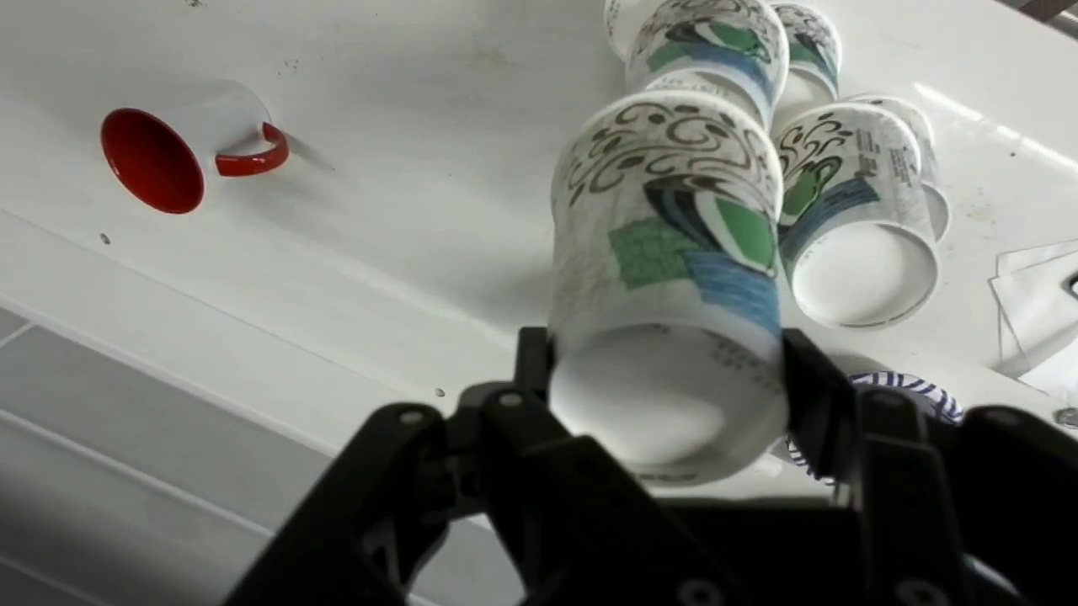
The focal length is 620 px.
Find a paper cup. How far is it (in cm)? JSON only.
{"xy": [667, 282], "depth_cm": 14.7}
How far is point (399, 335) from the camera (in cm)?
68.7
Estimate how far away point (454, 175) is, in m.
0.553
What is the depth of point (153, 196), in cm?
51.2
